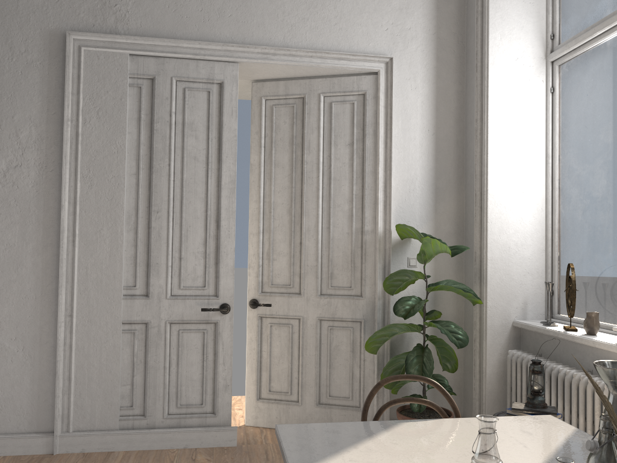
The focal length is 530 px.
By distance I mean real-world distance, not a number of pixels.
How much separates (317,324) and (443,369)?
1.00 m

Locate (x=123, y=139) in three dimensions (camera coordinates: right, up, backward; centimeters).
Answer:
(-132, 69, -382)

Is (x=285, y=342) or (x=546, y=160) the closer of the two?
(x=546, y=160)

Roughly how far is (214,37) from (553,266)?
9.82 feet

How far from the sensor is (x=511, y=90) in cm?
392

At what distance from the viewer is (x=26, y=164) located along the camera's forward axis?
371 cm

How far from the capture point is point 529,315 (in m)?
3.89

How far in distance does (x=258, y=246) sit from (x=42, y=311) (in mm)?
1632

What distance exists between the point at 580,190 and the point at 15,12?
161 inches

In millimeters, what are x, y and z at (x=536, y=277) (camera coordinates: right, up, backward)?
(1669, -299, -3910)

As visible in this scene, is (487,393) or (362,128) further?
(362,128)

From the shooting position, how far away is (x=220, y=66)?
3.97 metres

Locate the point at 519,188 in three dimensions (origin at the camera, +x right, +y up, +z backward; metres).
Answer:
(1.54, 0.35, -3.91)

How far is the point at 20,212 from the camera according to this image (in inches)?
146

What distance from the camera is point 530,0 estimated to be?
3.96 m

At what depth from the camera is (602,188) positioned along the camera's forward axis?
3.42 meters

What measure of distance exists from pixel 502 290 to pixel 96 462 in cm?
303

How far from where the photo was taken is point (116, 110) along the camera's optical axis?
3818mm

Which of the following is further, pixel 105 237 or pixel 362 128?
pixel 362 128

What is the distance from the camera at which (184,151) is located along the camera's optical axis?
392 centimetres

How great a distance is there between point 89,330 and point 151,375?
539 millimetres
